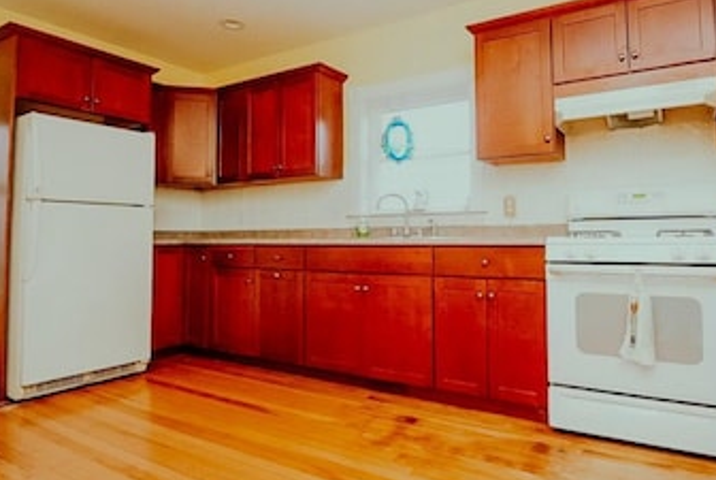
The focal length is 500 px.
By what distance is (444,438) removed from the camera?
2.28 metres

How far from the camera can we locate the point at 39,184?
2.97m

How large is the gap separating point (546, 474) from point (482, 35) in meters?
2.28

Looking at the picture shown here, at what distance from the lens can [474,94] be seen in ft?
10.3

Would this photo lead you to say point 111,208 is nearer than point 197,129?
Yes

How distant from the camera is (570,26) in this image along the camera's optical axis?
2.50 metres

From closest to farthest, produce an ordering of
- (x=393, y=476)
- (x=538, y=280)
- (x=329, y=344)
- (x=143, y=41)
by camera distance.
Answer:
(x=393, y=476)
(x=538, y=280)
(x=329, y=344)
(x=143, y=41)

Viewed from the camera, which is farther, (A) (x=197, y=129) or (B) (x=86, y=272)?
(A) (x=197, y=129)

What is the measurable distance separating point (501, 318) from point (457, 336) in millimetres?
269

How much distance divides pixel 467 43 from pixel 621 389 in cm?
232

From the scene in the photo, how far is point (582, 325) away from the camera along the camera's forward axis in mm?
2205

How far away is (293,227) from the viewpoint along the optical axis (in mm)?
4141

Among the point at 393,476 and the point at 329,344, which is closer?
the point at 393,476

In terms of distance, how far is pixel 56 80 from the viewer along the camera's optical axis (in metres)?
3.12

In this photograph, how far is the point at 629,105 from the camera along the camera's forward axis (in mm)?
2307

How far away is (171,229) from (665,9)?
4.01m

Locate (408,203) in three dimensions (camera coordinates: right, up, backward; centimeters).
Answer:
(39, 28, -352)

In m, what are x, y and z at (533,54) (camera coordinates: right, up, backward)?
(0.99, 1.04, -2.62)

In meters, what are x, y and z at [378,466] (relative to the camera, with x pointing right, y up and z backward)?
(0.10, -0.88, -2.03)

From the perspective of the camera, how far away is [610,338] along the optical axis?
2.14 m

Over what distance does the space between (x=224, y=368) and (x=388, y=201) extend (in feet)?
5.40

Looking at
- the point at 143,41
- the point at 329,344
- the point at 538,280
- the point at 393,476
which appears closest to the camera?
the point at 393,476

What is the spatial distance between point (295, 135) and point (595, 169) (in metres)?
2.13
